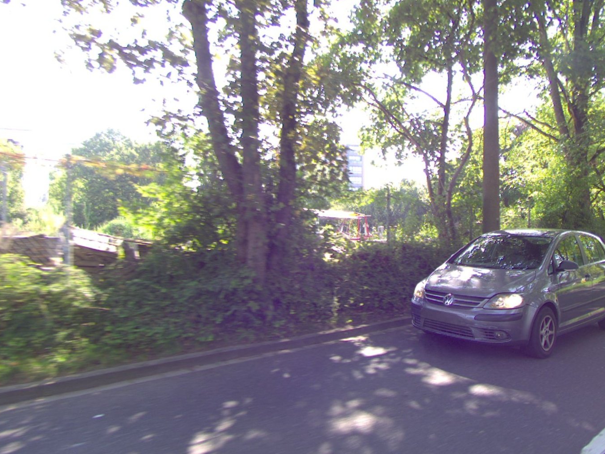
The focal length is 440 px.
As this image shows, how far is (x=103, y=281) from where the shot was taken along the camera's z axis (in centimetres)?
582

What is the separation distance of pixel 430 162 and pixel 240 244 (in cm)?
645

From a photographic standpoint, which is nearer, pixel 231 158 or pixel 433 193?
pixel 231 158

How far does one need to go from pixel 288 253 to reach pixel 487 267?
10.7 ft

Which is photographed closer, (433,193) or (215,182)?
(215,182)

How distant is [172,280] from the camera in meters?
6.25

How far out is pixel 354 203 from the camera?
8.39 metres

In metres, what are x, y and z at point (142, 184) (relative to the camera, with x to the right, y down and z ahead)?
(-2.57, -0.65, 7.25)

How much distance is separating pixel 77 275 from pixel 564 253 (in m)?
6.90

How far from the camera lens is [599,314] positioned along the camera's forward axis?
6313 millimetres

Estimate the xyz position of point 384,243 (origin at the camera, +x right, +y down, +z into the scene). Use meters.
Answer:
(1.62, 0.31, 8.61)

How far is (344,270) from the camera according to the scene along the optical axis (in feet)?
25.6

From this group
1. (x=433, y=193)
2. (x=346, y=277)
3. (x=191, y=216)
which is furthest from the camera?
(x=433, y=193)

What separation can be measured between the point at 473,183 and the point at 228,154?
26.2 feet

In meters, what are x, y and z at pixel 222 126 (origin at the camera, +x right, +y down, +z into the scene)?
(-1.10, -1.32, 6.18)

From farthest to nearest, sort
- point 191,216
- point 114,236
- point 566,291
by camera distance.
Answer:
point 191,216
point 114,236
point 566,291

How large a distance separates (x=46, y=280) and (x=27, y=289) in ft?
1.12

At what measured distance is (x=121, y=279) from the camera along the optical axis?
18.9 feet

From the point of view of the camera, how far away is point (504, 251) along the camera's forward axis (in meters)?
7.45

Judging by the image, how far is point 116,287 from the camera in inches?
224

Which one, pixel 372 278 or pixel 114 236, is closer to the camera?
pixel 114 236

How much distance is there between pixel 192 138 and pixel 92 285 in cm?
262

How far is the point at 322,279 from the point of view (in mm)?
7475
